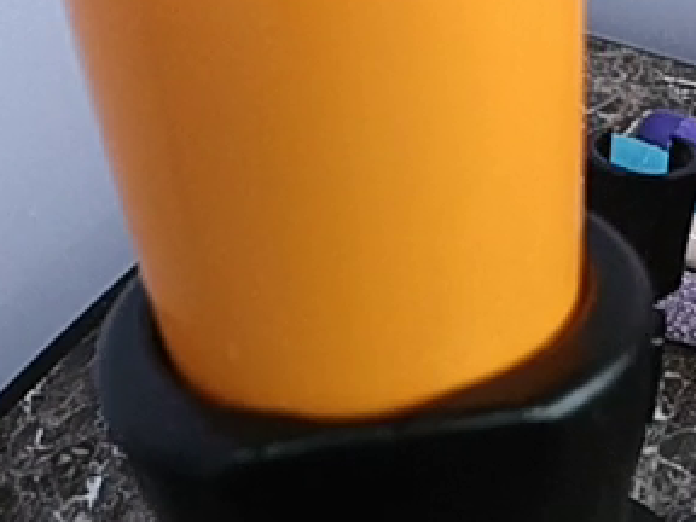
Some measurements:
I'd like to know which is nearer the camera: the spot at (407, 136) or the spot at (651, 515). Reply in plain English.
Comparing how far the spot at (407, 136) and the spot at (651, 515) are from the camera, the nearer is the spot at (407, 136).
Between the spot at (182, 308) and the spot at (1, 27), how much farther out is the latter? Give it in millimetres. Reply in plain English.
The additional distance from the camera to the spot at (1, 27), beyond the spot at (182, 308), is 368mm.
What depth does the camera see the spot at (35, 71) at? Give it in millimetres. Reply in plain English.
Looking through the camera, the spot at (35, 71) is about 452mm away.
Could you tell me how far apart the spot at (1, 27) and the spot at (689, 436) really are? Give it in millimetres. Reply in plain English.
Going straight from the spot at (1, 27) to the spot at (689, 436) covers 435mm.
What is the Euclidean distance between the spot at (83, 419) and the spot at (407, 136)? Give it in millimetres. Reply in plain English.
Taking depth into account, the spot at (83, 419) and the spot at (407, 136) are 451mm apart.
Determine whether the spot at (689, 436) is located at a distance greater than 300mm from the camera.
Yes.
